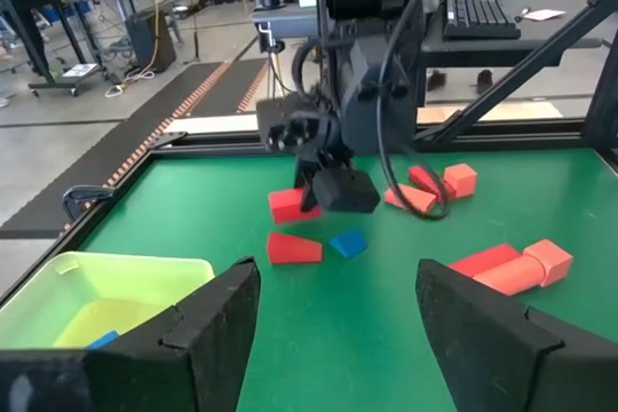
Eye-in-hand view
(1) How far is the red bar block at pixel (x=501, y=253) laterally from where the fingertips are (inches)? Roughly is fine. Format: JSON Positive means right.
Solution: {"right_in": 8}
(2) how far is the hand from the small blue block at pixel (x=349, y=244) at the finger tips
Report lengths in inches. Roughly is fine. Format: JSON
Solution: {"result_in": 13}
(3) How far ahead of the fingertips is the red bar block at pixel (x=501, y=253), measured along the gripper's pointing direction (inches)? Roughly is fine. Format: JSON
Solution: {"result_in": 10}
